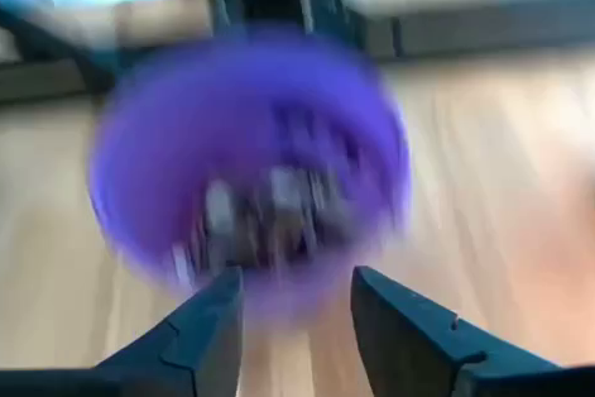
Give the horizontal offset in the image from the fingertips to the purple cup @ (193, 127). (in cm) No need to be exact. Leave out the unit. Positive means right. -5
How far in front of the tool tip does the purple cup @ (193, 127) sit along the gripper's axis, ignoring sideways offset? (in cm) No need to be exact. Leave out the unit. 15
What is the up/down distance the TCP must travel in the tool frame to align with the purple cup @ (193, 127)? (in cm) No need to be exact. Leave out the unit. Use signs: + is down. -2
